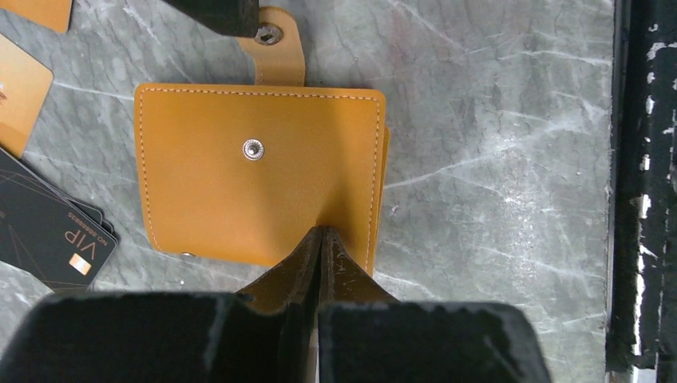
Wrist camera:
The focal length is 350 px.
Between point 29,42 and the black base rail @ 643,191, the nearer to the camera turns out to be the black base rail @ 643,191.
Between point 243,26 and point 298,203, the nearer to the camera turns out to be point 243,26.
Between point 45,255 and the card holder @ 256,171, the nearer to the camera turns out to be the card holder @ 256,171.
Between point 190,302 and point 611,193, the nearer to the camera turns out to be point 190,302.
The depth of point 283,83 is 5.8 inches.
The vector from the black base rail @ 643,191 to the card holder @ 256,171 has a length of 6.3 inches.
